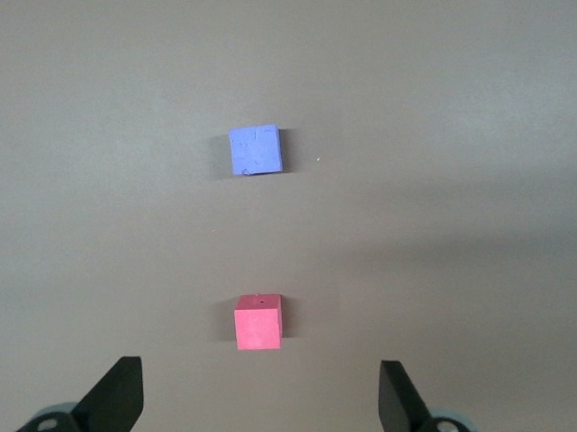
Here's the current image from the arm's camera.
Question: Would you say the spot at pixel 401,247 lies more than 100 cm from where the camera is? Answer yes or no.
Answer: No.

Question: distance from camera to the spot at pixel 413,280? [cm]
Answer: Looks like 59.1 cm.

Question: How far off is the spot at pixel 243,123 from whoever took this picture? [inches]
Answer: Close to 22.4 in.

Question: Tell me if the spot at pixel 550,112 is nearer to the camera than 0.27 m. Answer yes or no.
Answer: No.

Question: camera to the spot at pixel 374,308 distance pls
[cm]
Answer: It's 59.8 cm away.

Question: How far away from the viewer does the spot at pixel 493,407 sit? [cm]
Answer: 61.2 cm, roughly.

